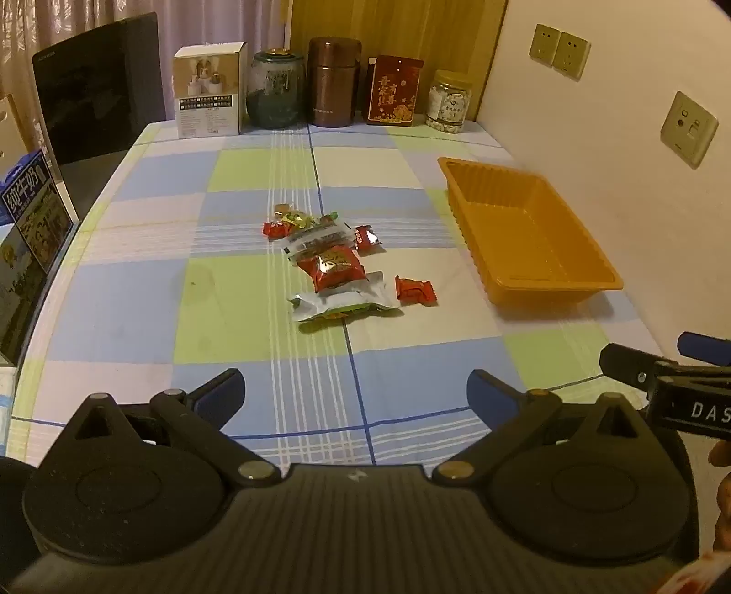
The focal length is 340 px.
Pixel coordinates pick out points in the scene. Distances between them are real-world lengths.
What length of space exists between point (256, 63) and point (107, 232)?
0.419 m

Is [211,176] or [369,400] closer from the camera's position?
[369,400]

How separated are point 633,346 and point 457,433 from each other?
1.046 ft

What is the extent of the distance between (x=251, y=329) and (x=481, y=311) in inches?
10.05

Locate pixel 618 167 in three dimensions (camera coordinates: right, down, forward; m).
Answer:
(0.438, -0.204, 0.418)

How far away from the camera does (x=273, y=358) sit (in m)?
0.313

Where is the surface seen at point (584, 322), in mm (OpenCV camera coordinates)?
(307, 44, 384)

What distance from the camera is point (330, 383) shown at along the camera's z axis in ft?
1.001

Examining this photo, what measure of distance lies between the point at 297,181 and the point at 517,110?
0.538 metres

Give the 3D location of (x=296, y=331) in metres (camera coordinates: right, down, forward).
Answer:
(-0.060, 0.042, 0.337)

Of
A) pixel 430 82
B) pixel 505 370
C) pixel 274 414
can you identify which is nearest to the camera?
pixel 274 414

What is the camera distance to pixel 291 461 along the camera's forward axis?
0.827ft

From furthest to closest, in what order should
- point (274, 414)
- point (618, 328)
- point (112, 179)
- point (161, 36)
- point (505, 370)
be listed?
1. point (161, 36)
2. point (112, 179)
3. point (618, 328)
4. point (505, 370)
5. point (274, 414)

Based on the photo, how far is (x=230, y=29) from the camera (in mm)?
1079

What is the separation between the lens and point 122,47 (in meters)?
0.512

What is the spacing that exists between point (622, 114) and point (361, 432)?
607 millimetres

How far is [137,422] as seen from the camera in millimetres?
76

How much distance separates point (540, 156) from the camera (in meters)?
0.609

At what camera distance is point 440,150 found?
2.143ft

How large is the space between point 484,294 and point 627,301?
0.932ft

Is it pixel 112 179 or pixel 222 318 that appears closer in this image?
pixel 222 318

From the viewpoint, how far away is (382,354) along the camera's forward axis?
0.331 meters

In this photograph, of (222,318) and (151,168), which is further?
(151,168)
